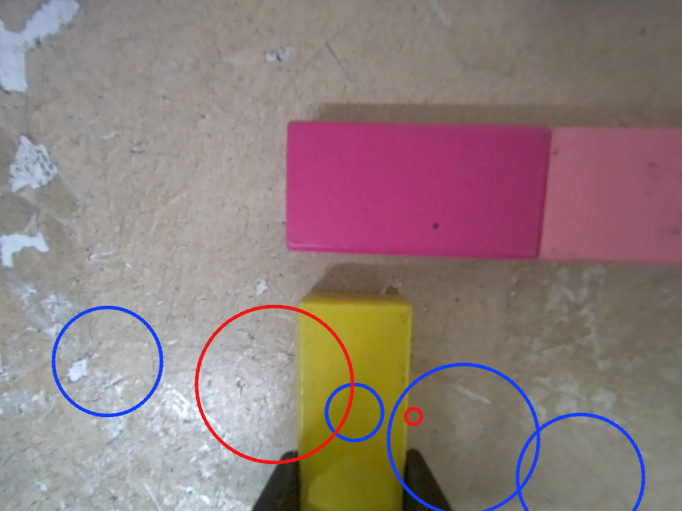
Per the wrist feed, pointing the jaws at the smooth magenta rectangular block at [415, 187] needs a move up.
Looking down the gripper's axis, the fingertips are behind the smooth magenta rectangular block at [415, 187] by 1.5 cm.
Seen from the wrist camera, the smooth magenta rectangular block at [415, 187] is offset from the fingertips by 1.5 cm right.
